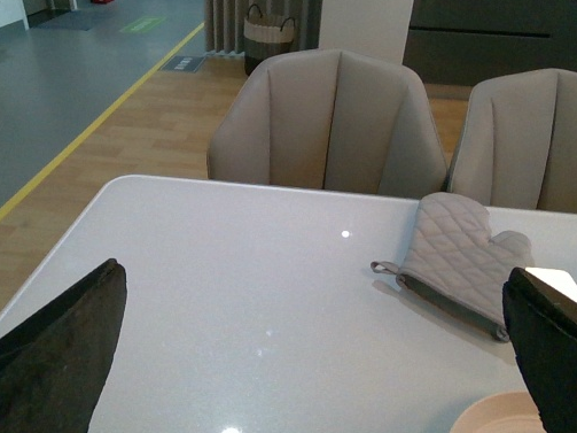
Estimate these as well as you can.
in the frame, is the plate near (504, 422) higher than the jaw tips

no

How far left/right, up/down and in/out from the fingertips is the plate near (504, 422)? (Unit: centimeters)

right: 21.3 / down: 34.2 / forward: 18.1

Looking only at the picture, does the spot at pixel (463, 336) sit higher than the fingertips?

no

